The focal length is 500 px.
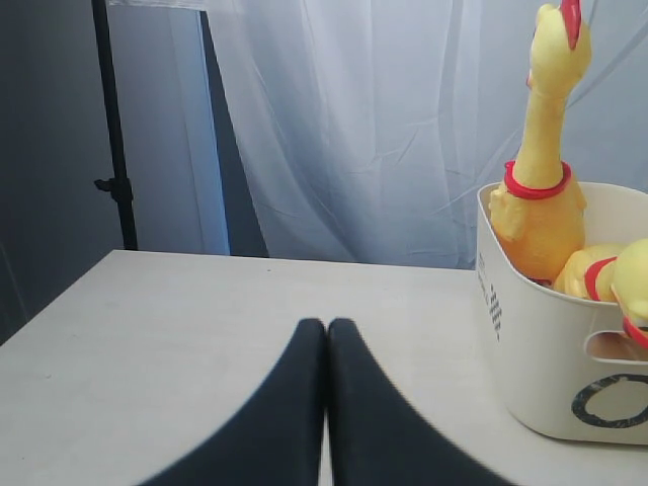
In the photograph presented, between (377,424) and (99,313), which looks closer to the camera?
(377,424)

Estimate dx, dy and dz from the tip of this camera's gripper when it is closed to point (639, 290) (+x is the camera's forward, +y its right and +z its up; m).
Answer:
(0.125, 0.153, -0.002)

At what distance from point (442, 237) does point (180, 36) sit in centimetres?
62.6

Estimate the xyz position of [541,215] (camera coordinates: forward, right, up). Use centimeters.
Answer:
(42.8, 18.7, 0.4)

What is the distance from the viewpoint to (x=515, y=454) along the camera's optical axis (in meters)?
0.40

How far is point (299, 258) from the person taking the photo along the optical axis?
3.423 feet

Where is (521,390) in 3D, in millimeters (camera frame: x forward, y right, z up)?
(413, 164, -140)

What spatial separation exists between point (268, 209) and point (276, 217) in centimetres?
2.3

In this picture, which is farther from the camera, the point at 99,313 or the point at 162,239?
the point at 162,239

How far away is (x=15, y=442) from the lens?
0.42 metres

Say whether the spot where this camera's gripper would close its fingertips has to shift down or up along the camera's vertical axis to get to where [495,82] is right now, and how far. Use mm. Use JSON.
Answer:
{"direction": "up", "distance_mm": 221}

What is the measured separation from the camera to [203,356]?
1.700 feet

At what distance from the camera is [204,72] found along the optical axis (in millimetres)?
950

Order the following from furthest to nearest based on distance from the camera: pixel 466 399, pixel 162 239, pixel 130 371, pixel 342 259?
pixel 162 239 > pixel 342 259 > pixel 130 371 > pixel 466 399

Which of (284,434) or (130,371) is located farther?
(130,371)

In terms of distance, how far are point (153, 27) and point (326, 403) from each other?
1027 millimetres

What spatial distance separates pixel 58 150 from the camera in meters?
1.16

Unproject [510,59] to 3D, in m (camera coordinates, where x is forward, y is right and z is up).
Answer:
(0.672, 0.252, 0.215)

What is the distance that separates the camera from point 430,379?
0.48m

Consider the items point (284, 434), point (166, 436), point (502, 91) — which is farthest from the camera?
point (502, 91)

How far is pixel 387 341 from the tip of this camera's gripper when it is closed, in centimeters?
43.1

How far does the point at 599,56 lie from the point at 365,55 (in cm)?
30.6

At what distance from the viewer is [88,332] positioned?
0.56 m

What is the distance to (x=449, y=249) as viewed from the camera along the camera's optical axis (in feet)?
2.71

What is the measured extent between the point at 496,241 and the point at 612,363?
12.4 cm

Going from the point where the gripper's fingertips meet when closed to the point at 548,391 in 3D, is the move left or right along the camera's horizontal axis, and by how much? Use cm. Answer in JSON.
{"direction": "right", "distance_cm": 17.4}

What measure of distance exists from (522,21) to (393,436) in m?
0.69
